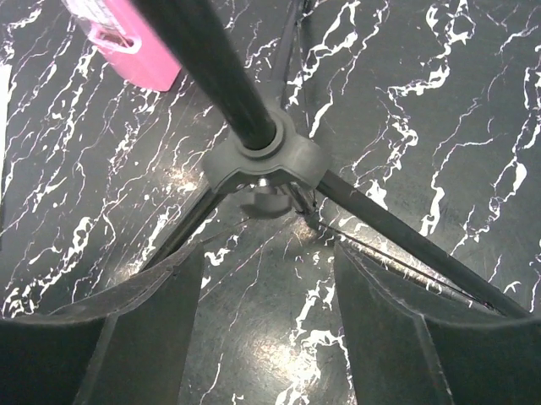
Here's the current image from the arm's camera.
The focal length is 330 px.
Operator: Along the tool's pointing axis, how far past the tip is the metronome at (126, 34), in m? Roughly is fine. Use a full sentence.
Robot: In the pointing direction, the distance still to close between the jaws and the metronome at (126, 34) is 0.30 meters.
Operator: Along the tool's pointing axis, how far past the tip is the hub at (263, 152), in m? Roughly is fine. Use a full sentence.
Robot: In the pointing direction, the distance still to close between the jaws and the hub at (263, 152) is 0.04 meters.
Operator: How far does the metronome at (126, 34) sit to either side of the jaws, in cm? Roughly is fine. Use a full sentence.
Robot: To line the gripper up with the metronome at (126, 34), it needs to move 16 centimeters to the left.
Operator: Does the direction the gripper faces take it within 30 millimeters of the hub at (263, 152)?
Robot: yes
